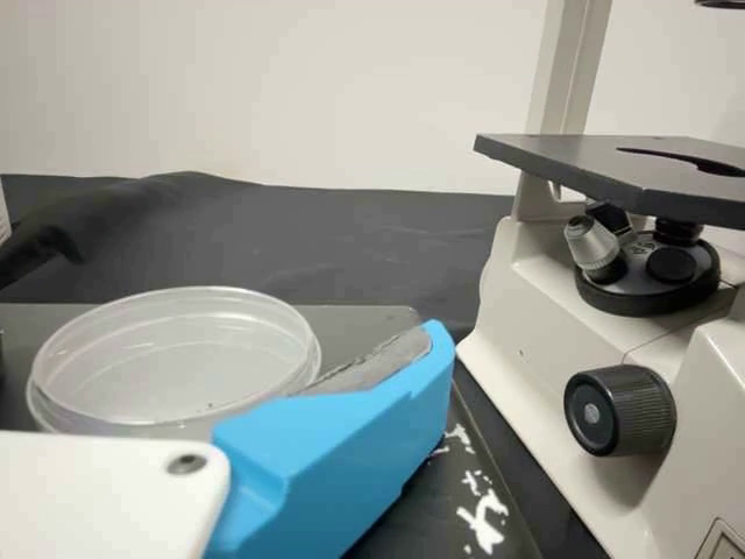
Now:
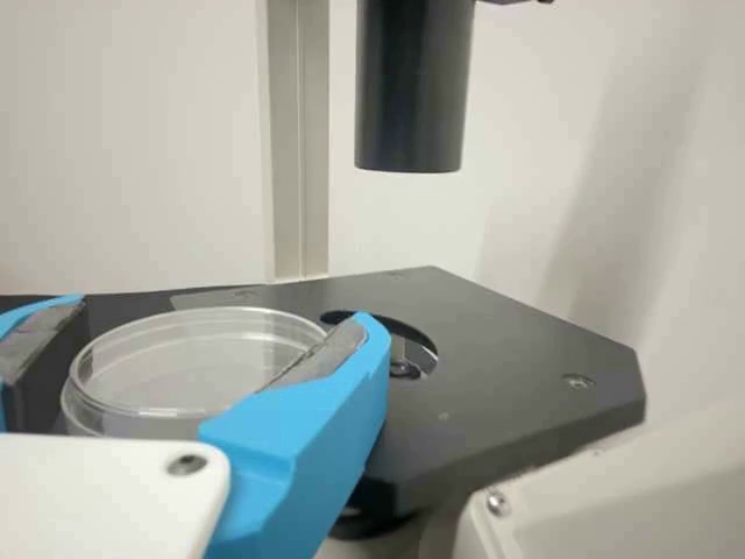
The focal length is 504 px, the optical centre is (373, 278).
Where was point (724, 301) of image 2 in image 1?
out of view
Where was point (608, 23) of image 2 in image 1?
out of view
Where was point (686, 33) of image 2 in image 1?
out of view
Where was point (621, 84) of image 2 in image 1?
out of view
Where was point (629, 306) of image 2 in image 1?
out of view
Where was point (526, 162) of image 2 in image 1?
out of view
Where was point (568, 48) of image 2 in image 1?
out of view
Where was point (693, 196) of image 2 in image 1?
out of view
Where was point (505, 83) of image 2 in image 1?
out of view
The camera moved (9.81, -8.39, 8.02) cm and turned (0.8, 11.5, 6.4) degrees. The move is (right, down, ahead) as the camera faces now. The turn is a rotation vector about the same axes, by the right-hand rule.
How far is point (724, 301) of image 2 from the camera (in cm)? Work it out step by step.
Match in image 1: out of view, so can't triangulate
Depth ≈ 26.8 cm
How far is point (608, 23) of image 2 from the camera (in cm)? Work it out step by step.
Match in image 1: out of view, so can't triangulate
Depth ≈ 30.6 cm
